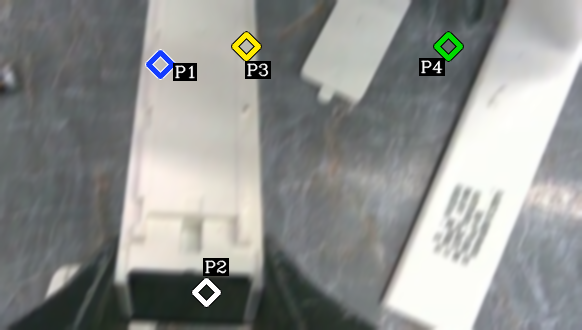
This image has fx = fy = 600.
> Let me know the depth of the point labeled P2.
4.6in
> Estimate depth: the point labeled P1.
5.8in
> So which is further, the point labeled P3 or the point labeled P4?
The point labeled P4
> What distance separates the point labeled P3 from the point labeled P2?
2.6in
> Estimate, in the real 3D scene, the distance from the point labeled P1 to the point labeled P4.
4.8in
